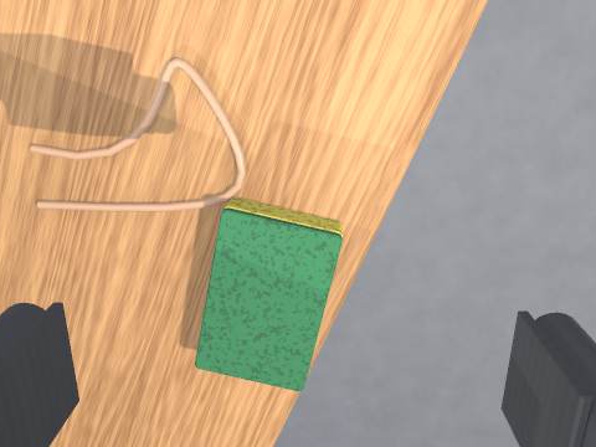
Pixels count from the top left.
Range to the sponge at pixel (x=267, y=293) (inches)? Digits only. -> 12.4
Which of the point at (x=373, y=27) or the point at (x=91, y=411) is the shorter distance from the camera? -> point at (x=373, y=27)
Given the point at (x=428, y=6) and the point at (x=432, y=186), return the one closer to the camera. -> point at (x=428, y=6)
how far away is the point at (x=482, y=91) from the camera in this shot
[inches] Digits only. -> 37.7
